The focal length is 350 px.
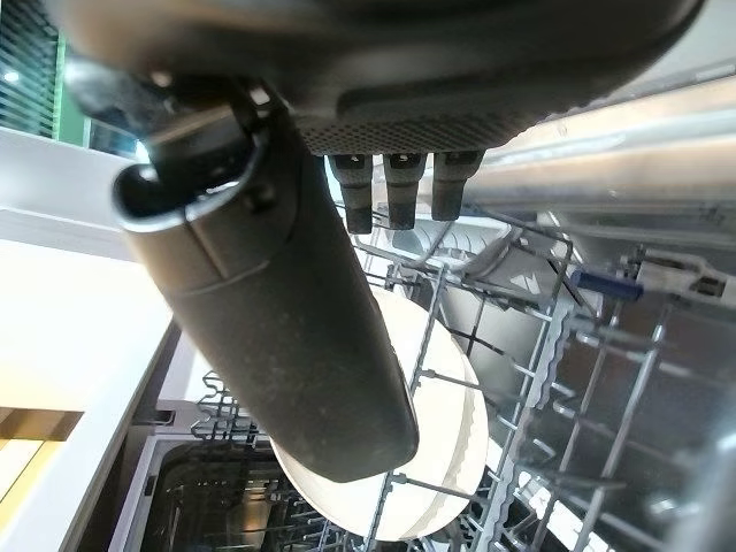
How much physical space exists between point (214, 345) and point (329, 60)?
0.161ft

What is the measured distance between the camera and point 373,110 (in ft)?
0.178

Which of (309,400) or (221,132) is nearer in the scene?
(221,132)

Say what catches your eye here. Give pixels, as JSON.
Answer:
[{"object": "plate", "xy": [453, 443]}]

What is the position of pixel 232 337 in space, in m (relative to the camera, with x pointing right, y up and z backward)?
(-0.023, -0.009, -0.061)

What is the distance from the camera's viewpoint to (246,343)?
0.062 metres

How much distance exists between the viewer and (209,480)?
1.602 ft

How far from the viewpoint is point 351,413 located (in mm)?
80

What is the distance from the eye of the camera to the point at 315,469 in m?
0.092

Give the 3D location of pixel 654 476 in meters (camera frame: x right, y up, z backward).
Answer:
(0.173, -0.113, -0.208)

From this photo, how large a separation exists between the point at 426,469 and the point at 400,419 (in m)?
0.214

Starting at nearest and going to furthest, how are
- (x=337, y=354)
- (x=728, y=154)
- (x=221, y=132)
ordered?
(x=221, y=132), (x=337, y=354), (x=728, y=154)

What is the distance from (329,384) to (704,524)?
10.19 inches

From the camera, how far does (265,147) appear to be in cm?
4.9

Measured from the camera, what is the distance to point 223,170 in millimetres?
49

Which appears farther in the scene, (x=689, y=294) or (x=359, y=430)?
(x=689, y=294)

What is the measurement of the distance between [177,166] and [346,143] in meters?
0.035

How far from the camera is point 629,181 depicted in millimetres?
181
